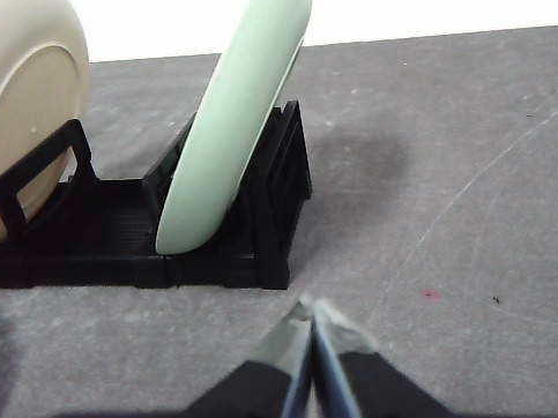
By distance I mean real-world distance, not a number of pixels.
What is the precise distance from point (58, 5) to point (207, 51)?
44.9 centimetres

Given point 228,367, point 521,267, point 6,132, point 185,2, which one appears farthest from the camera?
point 185,2

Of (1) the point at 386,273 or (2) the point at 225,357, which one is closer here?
(2) the point at 225,357

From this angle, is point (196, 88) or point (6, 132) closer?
point (6, 132)

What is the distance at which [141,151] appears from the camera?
52.7 centimetres

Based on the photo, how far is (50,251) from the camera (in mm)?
383

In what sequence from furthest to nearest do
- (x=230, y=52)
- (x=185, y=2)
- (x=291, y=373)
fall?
(x=185, y=2)
(x=230, y=52)
(x=291, y=373)

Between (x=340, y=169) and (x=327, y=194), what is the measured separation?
0.038 metres

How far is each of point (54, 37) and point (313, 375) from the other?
0.308 m

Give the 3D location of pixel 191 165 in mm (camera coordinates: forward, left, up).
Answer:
(240, 40, 20)

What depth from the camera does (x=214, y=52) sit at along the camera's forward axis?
781 mm

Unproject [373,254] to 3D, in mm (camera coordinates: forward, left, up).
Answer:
(335, -62, -30)

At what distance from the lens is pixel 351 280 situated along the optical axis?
1.045 ft

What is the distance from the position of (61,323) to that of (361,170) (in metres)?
0.246

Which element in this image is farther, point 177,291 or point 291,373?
point 177,291

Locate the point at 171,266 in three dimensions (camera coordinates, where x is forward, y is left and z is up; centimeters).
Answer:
(33.4, 6.7, -3.6)

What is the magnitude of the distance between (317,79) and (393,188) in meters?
0.267

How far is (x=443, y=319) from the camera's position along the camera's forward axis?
0.279 m

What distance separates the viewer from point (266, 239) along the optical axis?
12.06 inches

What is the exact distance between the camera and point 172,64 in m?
0.760

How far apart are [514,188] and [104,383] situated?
0.972 feet

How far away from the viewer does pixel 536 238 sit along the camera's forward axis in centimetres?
32.0

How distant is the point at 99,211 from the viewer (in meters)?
0.430
